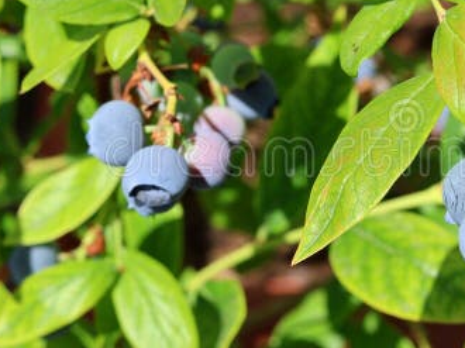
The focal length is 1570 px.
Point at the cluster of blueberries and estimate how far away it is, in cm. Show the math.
Pixel: (172, 164)
Opposite edges: (110, 165), (278, 99)
Apparent size = √((278 - 110)² + (165 - 99)²) = 180 px
Actual size ≈ 3.3 cm
Distance from the camera = focal length × actual size / apparent size = 1570 × 3.3 / 180 = 28.8 cm
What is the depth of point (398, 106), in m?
0.25
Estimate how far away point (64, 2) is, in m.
0.29
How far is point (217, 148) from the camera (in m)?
0.29
